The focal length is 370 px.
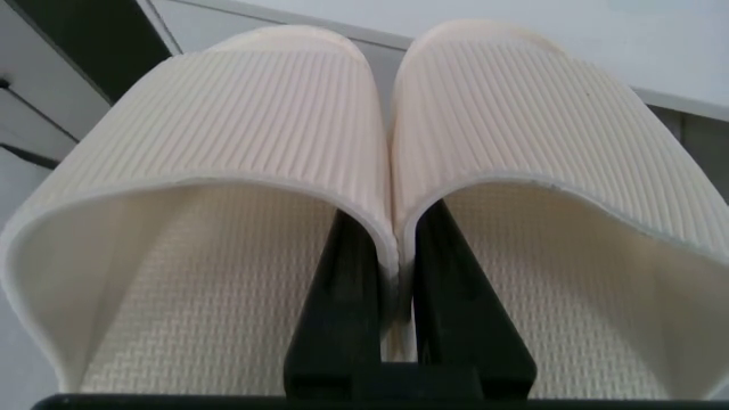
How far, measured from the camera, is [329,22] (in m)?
0.33

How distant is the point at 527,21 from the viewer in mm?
323

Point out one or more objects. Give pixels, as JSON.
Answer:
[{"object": "cream slippers", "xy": [252, 136]}]
